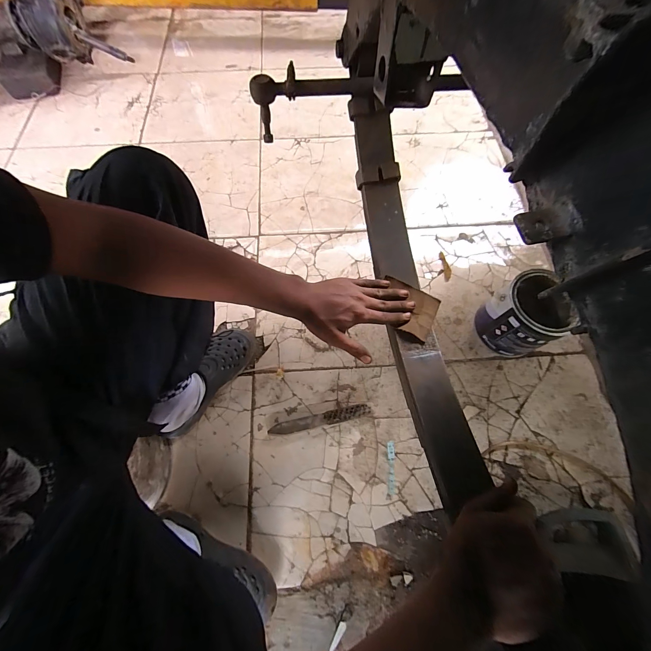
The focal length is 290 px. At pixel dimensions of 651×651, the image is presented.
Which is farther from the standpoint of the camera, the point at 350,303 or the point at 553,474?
the point at 553,474

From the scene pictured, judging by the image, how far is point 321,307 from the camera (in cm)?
41.7

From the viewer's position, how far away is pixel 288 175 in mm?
909

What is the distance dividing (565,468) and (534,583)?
1.442ft

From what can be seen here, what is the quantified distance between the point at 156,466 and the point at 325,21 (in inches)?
64.63

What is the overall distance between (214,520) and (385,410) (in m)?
0.401

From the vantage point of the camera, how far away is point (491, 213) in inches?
33.73

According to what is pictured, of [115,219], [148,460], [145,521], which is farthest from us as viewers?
[148,460]

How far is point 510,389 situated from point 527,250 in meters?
0.393

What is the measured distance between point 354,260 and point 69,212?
62.4cm

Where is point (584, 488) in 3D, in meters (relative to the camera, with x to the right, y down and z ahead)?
(0.507, 0.318, 0.584)

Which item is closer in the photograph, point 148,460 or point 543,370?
point 148,460

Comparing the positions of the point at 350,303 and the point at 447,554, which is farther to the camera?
the point at 350,303

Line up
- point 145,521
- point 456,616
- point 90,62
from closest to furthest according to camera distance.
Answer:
point 456,616, point 145,521, point 90,62

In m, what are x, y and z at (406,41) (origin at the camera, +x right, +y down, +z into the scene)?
(0.085, -0.301, 0.308)

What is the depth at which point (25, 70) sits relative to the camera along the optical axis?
90.1 cm

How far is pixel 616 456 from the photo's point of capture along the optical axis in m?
0.606

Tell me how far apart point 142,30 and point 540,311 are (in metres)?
1.718

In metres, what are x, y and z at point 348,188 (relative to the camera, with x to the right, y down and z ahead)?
(0.067, -0.416, 0.883)

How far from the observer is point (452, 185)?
0.888 metres

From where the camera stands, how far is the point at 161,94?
3.284ft

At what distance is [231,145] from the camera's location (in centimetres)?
93.6

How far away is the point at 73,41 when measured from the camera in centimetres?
88.8
